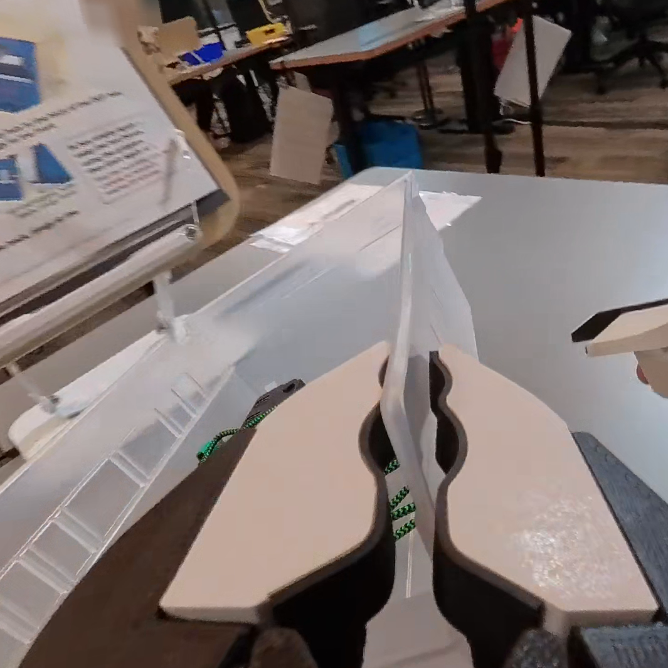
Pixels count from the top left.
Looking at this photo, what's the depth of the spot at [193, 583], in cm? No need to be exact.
roughly 7 centimeters

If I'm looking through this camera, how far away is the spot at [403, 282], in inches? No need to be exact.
roughly 6 inches

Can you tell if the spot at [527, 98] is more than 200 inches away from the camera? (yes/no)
no

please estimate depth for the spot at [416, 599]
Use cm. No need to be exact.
roughly 28 centimeters

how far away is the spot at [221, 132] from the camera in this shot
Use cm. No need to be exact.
roughly 535 centimeters

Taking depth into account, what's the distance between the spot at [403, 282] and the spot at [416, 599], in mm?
roughly 209 millimeters

